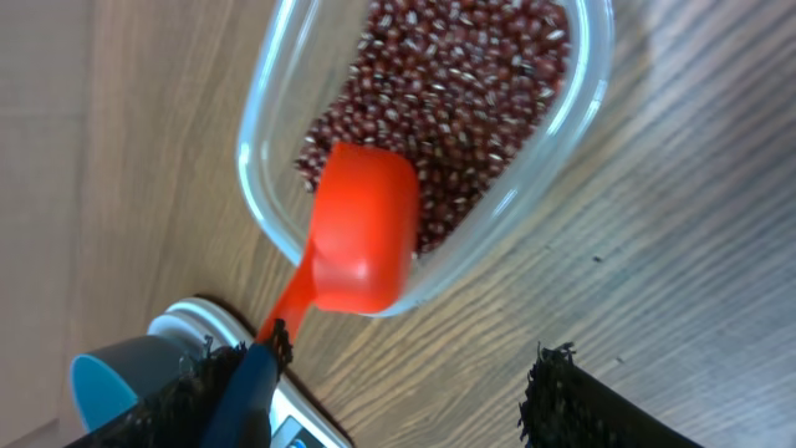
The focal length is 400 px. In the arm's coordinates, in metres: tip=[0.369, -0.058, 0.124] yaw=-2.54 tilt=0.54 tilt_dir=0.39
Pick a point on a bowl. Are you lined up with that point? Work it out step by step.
Bowl: at (307, 50)
Spot straight below the gripper: (531, 219)
Error right in the picture ≈ -0.086 m
Error up in the picture ≈ 0.077 m
Picture right, in the arm's axes = (cos(yaw), sin(yaw)) = (cos(-2.54), sin(-2.54)) = (-0.824, -0.566)
Picture up, in the arm's axes = (-sin(yaw), cos(yaw)) = (0.566, -0.824)
Move = error right * picture right + error up * picture up = -0.086 * (-0.824, -0.566) + 0.077 * (0.566, -0.824) = (0.114, -0.015) m
Goal = tip + move = (0.369, -0.058) + (0.114, -0.015) = (0.483, -0.073) m
Length of the move = sqrt(0.114^2 + (-0.015)^2) = 0.115 m
Lined up (within 0.02 m)? 0.115 >= 0.02, so no
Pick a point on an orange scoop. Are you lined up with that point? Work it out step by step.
Orange scoop: at (352, 273)
Spot straight below the gripper: (531, 219)
Error right in the picture ≈ -0.044 m
Error up in the picture ≈ -0.004 m
Picture right, in the arm's axes = (cos(yaw), sin(yaw)) = (cos(-2.54), sin(-2.54)) = (-0.824, -0.566)
Picture up, in the arm's axes = (-sin(yaw), cos(yaw)) = (0.566, -0.824)
Move = error right * picture right + error up * picture up = -0.044 * (-0.824, -0.566) + (-0.004) * (0.566, -0.824) = (0.034, 0.028) m
Goal = tip + move = (0.369, -0.058) + (0.034, 0.028) = (0.403, -0.030) m
Length of the move = sqrt(0.034^2 + 0.028^2) = 0.044 m
Lined up (within 0.02 m)? 0.044 >= 0.02, so no
